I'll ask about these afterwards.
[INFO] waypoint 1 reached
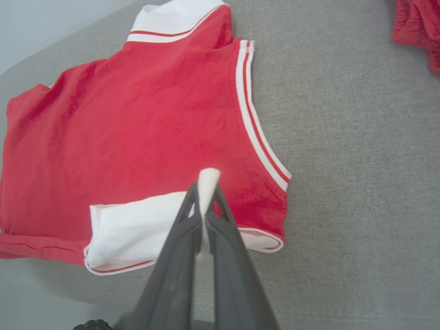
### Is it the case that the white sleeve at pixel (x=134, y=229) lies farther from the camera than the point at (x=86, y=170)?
No.

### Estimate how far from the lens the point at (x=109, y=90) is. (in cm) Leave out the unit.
30.4

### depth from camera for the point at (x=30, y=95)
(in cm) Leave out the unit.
34.7

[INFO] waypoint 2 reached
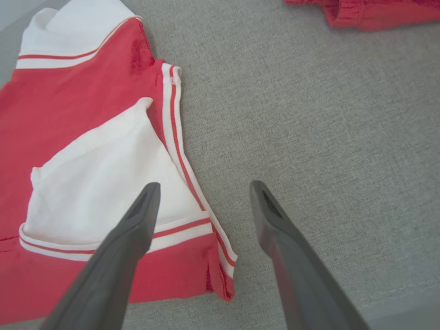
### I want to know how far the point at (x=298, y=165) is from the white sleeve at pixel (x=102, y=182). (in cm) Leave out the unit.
14.1

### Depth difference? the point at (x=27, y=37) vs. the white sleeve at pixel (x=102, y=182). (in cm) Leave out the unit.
6.5

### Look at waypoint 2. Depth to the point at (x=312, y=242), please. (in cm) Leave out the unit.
14.8

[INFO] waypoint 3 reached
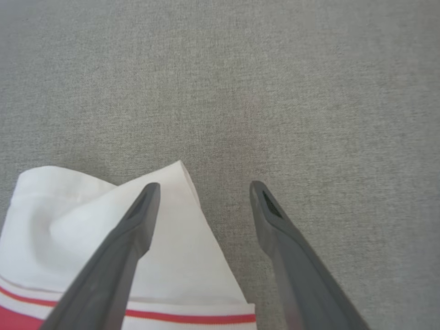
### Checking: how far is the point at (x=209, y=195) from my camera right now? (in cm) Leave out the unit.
13.3

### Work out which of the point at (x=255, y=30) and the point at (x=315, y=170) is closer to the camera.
point at (x=315, y=170)

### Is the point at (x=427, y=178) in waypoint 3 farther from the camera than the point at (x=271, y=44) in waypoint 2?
No.

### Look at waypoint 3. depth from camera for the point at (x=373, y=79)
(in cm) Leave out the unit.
14.8

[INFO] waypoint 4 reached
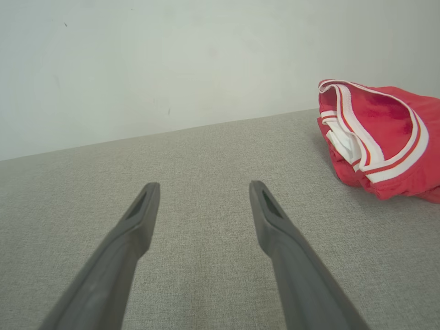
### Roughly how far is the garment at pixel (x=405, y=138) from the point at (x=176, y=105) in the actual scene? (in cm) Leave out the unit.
51.7

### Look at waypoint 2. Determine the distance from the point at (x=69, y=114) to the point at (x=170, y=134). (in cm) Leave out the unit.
11.3

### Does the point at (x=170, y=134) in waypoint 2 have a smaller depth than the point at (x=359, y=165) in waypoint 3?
No.

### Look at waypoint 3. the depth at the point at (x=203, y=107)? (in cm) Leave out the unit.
14.9

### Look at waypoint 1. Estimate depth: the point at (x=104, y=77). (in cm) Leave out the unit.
31.5

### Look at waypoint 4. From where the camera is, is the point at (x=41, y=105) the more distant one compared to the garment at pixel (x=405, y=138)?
Yes.

